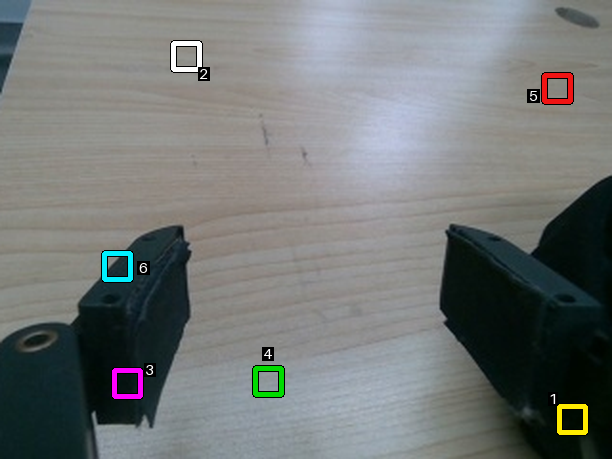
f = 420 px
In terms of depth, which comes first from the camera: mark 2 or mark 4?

mark 4

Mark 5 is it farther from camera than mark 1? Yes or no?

yes

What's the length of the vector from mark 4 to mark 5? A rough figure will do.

35 cm

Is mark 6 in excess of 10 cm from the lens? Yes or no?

no

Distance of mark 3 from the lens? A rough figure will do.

7 cm

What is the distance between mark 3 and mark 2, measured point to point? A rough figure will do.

27 cm

